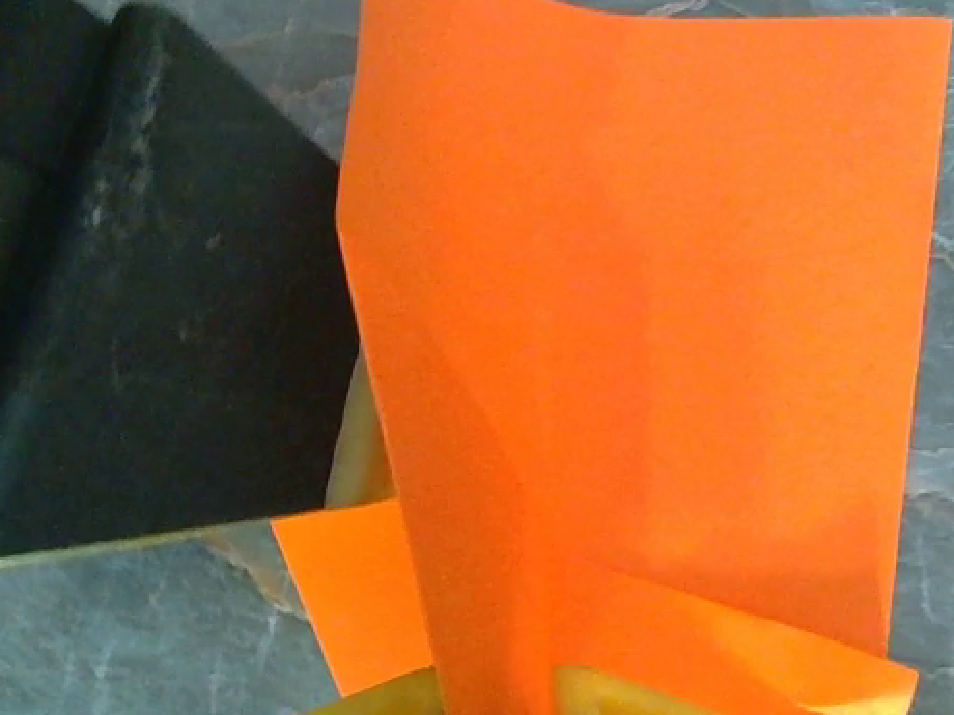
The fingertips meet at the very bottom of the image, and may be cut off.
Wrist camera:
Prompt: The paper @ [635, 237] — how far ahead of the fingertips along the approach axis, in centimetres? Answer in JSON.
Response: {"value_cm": 5.9}

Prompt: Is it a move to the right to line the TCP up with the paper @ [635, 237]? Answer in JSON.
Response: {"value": true}

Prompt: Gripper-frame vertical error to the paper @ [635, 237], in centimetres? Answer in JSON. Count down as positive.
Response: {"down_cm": -3.9}

